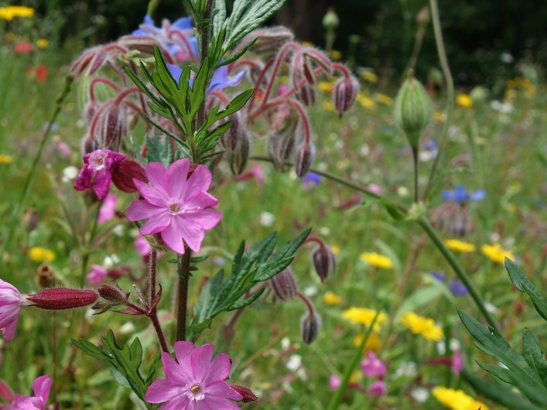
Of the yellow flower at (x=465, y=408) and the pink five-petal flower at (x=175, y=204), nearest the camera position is the pink five-petal flower.
